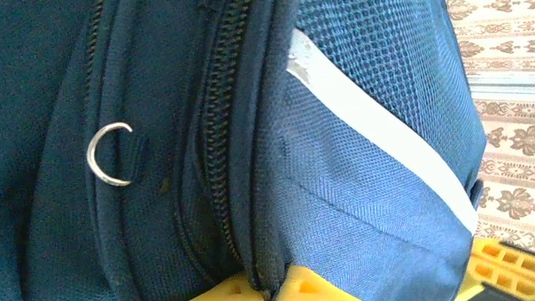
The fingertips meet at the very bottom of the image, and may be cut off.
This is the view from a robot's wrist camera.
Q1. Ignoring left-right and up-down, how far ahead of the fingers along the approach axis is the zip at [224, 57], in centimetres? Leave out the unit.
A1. 1.2

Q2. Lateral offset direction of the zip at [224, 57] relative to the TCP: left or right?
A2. left

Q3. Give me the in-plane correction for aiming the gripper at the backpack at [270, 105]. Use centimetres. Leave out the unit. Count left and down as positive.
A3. (0.0, -5.0)

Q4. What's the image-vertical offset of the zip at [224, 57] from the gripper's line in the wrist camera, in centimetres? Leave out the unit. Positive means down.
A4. -5.9

